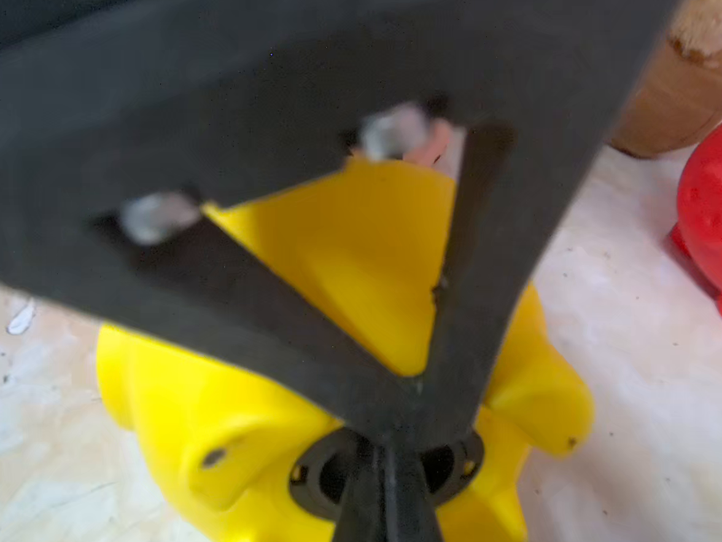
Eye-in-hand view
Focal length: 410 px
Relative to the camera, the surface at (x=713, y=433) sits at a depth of 171 millimetres.
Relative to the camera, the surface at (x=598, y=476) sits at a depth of 159 millimetres.
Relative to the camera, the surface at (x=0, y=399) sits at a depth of 163 millimetres.
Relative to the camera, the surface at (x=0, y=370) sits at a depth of 170 millimetres.
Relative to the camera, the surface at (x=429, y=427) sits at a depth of 76 millimetres.
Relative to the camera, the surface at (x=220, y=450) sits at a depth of 72 millimetres.
